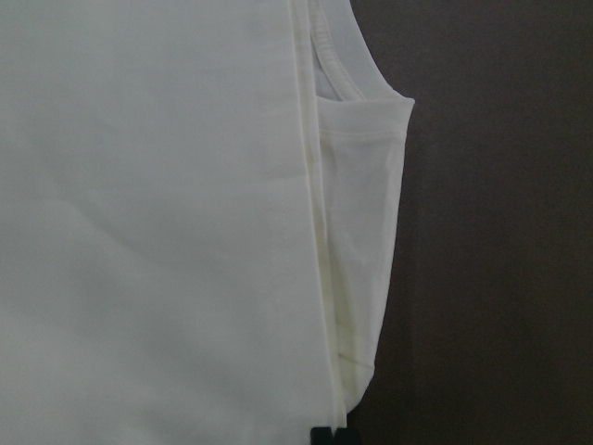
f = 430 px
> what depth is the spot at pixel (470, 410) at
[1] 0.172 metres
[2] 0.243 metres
[1] 0.172 metres
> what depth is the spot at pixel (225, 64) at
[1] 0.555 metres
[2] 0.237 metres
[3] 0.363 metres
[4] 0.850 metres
[2] 0.237 metres
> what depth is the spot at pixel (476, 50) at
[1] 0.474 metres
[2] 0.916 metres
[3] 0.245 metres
[3] 0.245 metres
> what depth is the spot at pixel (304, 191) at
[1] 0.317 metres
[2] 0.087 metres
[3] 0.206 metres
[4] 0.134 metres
[3] 0.206 metres
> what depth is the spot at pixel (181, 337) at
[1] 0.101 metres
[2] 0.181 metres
[2] 0.181 metres
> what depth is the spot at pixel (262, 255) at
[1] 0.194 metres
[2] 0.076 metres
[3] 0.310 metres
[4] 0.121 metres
[1] 0.194 metres
